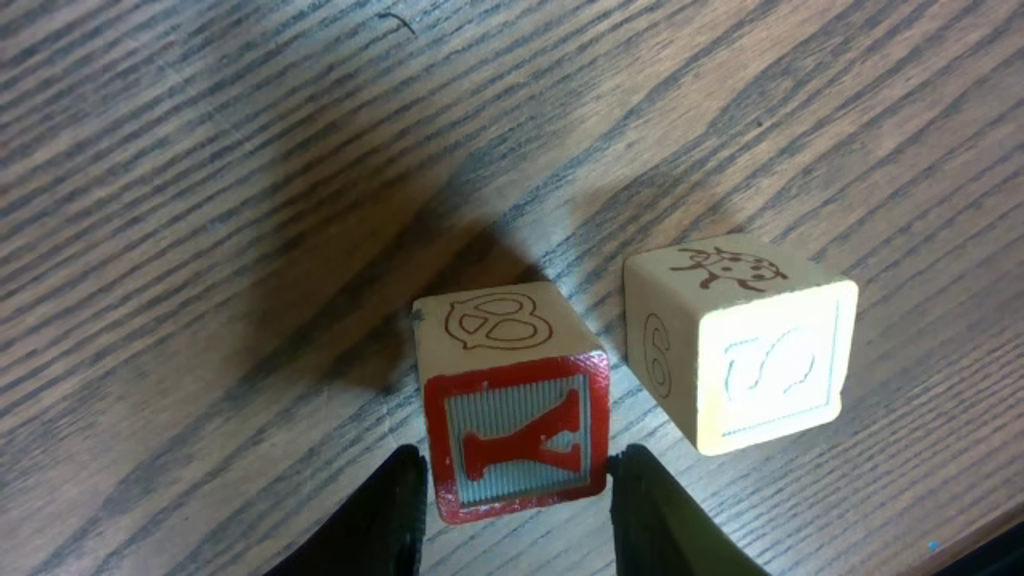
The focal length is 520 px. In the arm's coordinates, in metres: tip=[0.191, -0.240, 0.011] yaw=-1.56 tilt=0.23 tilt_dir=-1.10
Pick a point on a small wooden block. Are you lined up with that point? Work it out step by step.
Small wooden block: pixel (514, 360)
Spot straight below the gripper: (509, 473)
Offset right in the picture ~ 0.000 m
Offset up in the picture ~ 0.026 m
Picture right, in the arm's axes = (cos(yaw), sin(yaw)) = (cos(-1.56), sin(-1.56)) = (0.011, -1.000)
Picture up, in the arm's axes = (-sin(yaw), cos(yaw)) = (1.000, 0.011)
Move = offset right * picture right + offset up * picture up = 0.000 * (0.011, -1.000) + 0.026 * (1.000, 0.011) = (0.026, 0.000) m
Goal = tip + move = (0.191, -0.240) + (0.026, 0.000) = (0.217, -0.240) m
Distance to move = sqrt(0.026**2 + 0.000**2) = 0.026 m
Lined up (within 0.02 m)? 0.026 >= 0.02, so no
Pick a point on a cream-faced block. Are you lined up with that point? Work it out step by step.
Cream-faced block: pixel (741, 312)
Spot straight below the gripper: (509, 473)
Offset right in the picture ~ 0.037 m
Offset up in the picture ~ 0.032 m
Picture right, in the arm's axes = (cos(yaw), sin(yaw)) = (cos(-1.56), sin(-1.56)) = (0.011, -1.000)
Picture up, in the arm's axes = (-sin(yaw), cos(yaw)) = (1.000, 0.011)
Move = offset right * picture right + offset up * picture up = 0.037 * (0.011, -1.000) + 0.032 * (1.000, 0.011) = (0.032, -0.037) m
Goal = tip + move = (0.191, -0.240) + (0.032, -0.037) = (0.223, -0.277) m
Distance to move = sqrt(0.032**2 + (-0.037)**2) = 0.049 m
Lined up (within 0.02 m)? 0.049 >= 0.02, so no
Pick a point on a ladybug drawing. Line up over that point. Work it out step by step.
Ladybug drawing: pixel (727, 264)
Spot straight below the gripper: (509, 473)
Offset right in the picture ~ 0.043 m
Offset up in the picture ~ 0.036 m
Picture right, in the arm's axes = (cos(yaw), sin(yaw)) = (cos(-1.56), sin(-1.56)) = (0.011, -1.000)
Picture up, in the arm's axes = (-sin(yaw), cos(yaw)) = (1.000, 0.011)
Move = offset right * picture right + offset up * picture up = 0.043 * (0.011, -1.000) + 0.036 * (1.000, 0.011) = (0.036, -0.043) m
Goal = tip + move = (0.191, -0.240) + (0.036, -0.043) = (0.227, -0.283) m
Distance to move = sqrt(0.036**2 + (-0.043)**2) = 0.056 m
Lined up already (within 0.02 m)? 0.056 >= 0.02, so no
